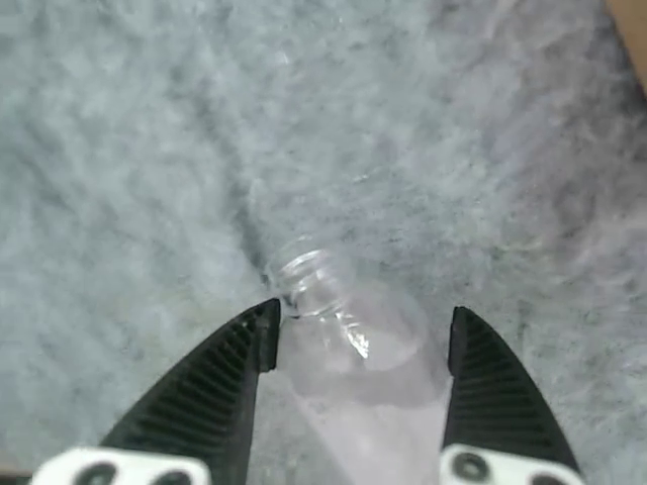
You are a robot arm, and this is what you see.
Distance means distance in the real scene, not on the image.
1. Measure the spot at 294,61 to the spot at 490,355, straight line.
Around 8.5 cm
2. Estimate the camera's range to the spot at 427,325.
Around 14.2 cm
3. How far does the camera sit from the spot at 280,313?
Around 13.1 cm
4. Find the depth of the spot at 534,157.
Around 12.4 cm
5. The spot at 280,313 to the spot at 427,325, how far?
Around 4.6 cm
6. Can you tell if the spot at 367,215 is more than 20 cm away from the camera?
No
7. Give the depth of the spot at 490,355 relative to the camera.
Around 10.7 cm
